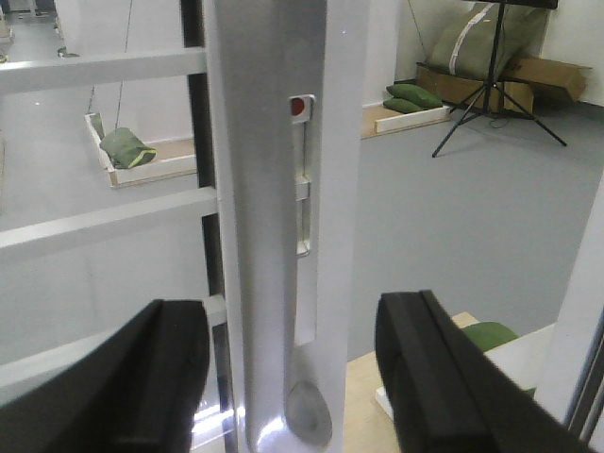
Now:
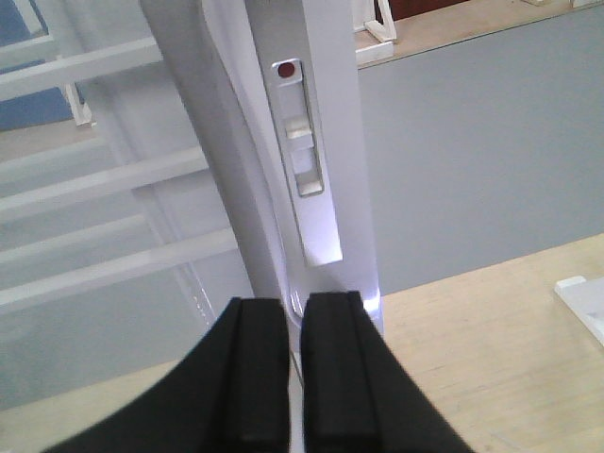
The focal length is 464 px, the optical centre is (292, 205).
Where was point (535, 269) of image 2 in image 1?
[356, 375]
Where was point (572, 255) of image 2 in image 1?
hidden
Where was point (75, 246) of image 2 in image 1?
out of view
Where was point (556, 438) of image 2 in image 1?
out of view
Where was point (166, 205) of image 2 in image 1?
out of view
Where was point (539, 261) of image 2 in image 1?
[360, 366]
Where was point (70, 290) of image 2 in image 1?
out of view
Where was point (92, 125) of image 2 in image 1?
out of view
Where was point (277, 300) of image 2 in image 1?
on the gripper
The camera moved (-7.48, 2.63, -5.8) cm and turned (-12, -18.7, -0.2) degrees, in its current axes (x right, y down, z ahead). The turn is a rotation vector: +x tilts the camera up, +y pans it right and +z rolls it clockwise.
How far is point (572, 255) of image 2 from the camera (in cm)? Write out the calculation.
In image 1: hidden, so can't triangulate
Depth ~ 131.8 cm
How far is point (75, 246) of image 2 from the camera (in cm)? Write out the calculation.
In image 1: out of view, so can't triangulate
Depth ~ 32.5 cm
